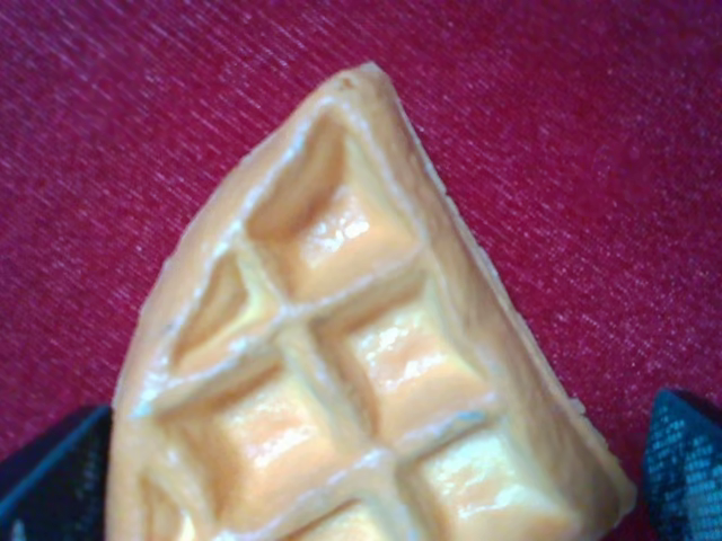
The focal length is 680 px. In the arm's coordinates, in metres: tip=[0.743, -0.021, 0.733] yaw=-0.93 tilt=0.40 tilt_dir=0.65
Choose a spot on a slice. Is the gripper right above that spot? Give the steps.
Slice: at (336, 377)
Going straight down, the gripper lands at: (385, 448)
Gap right in the image ≈ -0.007 m
Gap up in the image ≈ 0.015 m
Image right, in the arm's axes = (cos(yaw), sin(yaw)) = (cos(-0.93), sin(-0.93)) = (0.598, -0.802)
Image up, in the arm's axes = (-sin(yaw), cos(yaw)) = (0.802, 0.598)
Move = gap right × image right + gap up × image up = -0.007 × (0.598, -0.802) + 0.015 × (0.802, 0.598) = (0.008, 0.015) m
New position = tip + move = (0.743, -0.021) + (0.008, 0.015) = (0.751, -0.006) m
Distance to move = √(0.008² + 0.015²) = 0.017 m
Lined up (within 0.02 m)? 0.017 < 0.02, so yes
